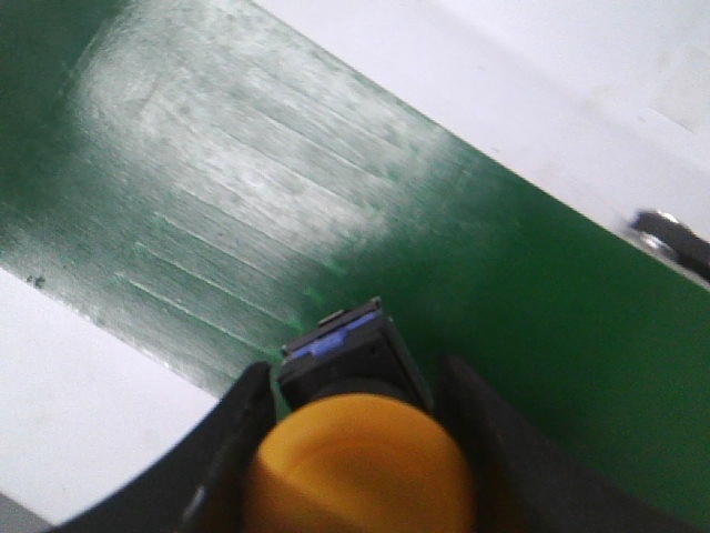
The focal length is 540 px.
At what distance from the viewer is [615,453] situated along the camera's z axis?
23.2 centimetres

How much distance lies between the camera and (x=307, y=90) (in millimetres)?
227

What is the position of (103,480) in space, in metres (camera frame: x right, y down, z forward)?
(-0.136, 0.124, 0.302)

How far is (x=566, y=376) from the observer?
0.757ft

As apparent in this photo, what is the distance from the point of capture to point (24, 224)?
228 millimetres

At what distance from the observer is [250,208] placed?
0.750 ft

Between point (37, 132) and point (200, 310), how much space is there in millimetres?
99

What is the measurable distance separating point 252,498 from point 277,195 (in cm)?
15.7

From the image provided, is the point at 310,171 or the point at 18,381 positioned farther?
the point at 18,381

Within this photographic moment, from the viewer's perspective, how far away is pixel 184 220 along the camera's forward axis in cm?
22.8

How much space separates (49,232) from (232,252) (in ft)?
0.248

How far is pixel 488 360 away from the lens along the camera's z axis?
0.231 m

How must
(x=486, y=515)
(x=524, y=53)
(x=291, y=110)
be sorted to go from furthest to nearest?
(x=524, y=53)
(x=291, y=110)
(x=486, y=515)

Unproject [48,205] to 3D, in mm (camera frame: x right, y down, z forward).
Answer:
(-125, -20, 228)

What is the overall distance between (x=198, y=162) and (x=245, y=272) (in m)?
0.050

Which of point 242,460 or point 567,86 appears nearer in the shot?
point 242,460

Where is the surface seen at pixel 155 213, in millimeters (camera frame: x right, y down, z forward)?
(-81, -17, 228)

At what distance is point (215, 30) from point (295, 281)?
108 millimetres

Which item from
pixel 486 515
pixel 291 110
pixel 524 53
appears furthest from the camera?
pixel 524 53

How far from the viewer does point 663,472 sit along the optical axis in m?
0.232

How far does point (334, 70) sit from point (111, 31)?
0.305ft

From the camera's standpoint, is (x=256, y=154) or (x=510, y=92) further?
(x=510, y=92)

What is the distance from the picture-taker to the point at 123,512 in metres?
0.065
